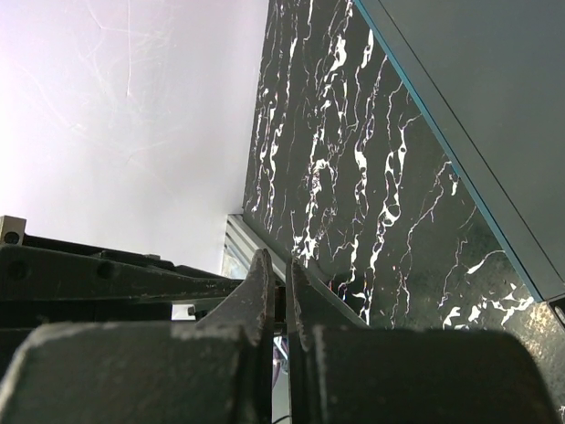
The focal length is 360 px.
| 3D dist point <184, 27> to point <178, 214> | 34.9 centimetres |
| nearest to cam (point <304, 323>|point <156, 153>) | point <304, 323> |
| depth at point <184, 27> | 62.2 centimetres |
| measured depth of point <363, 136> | 40.9 centimetres |
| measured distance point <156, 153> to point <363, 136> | 42.9 centimetres |
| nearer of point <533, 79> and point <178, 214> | point <533, 79> |
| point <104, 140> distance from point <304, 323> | 65.6 centimetres |
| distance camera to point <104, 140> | 63.2 centimetres |
